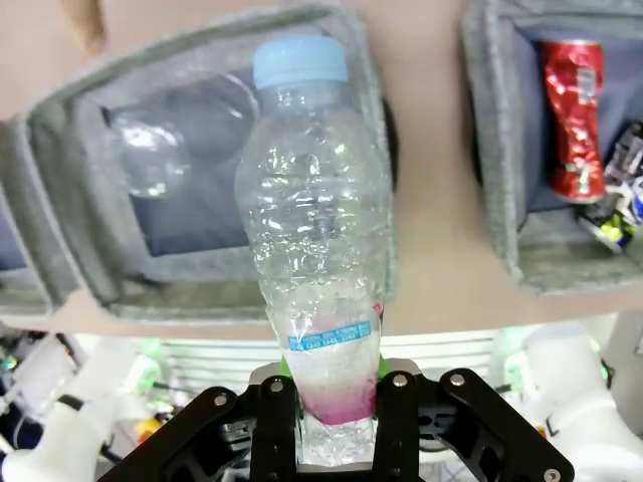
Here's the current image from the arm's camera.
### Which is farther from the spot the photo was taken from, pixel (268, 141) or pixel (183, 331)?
Pixel (183, 331), it's more distant.

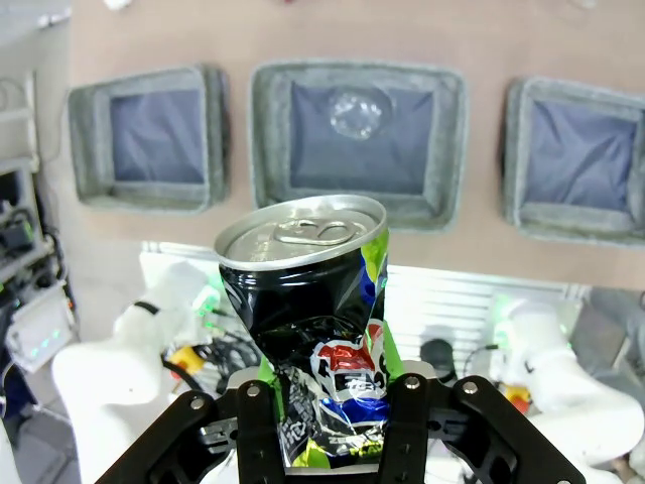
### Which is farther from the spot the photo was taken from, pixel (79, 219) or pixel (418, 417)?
Pixel (79, 219), it's more distant.

